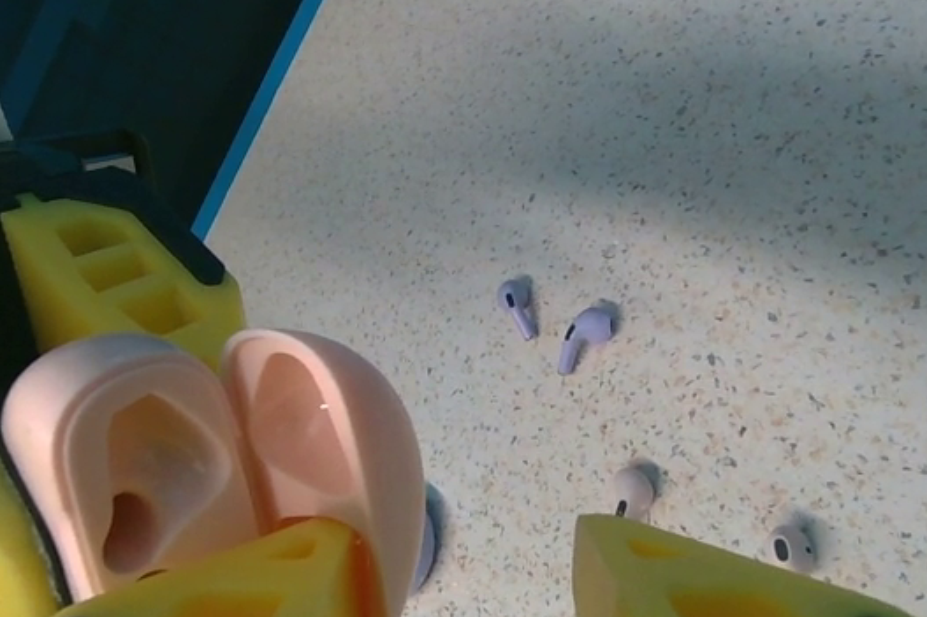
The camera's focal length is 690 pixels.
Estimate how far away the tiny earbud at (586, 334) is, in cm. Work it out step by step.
Real size ≈ 2.9 cm
Endpoints: (560, 357), (612, 312)
Size in pixels = √((612 - 560)² + (357 - 312)²) = 69 px
Depth = focal length × real size / size in pixels = 690 × 2.9 / 69 = 29.0 cm
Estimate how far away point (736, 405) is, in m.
0.246
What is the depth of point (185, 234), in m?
0.125
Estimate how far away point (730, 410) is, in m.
0.246
